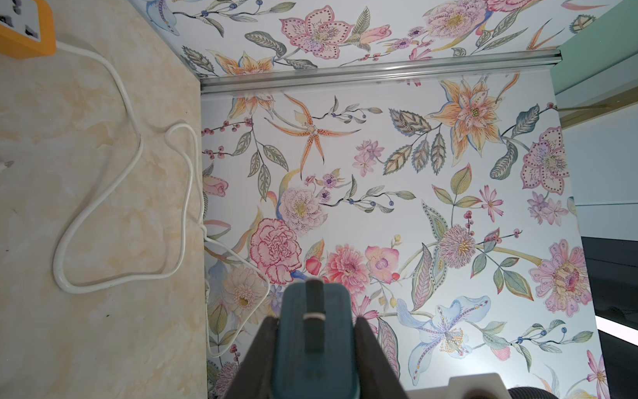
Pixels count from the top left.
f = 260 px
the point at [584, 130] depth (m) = 1.735
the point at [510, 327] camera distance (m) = 0.676
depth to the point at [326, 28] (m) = 0.537
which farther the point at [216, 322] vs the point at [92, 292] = point at [216, 322]
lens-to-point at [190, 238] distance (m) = 0.541
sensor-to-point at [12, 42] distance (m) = 0.208
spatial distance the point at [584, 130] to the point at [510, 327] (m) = 1.823
